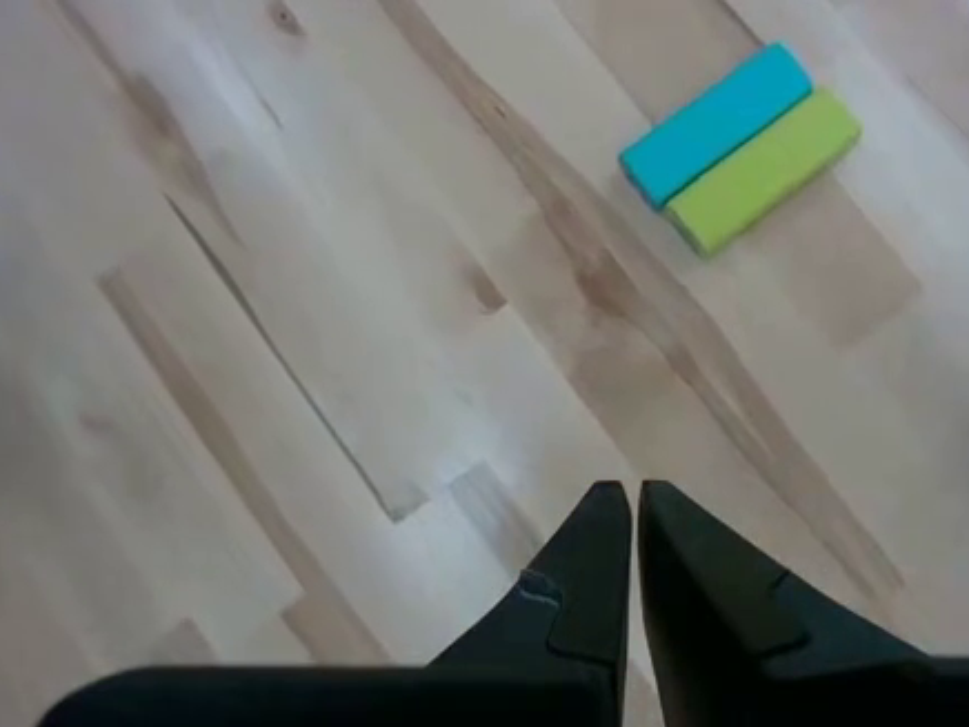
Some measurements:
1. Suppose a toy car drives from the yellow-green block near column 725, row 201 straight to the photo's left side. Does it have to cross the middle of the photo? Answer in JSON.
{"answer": "yes"}
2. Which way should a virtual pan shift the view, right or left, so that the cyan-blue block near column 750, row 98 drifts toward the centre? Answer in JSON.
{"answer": "right"}
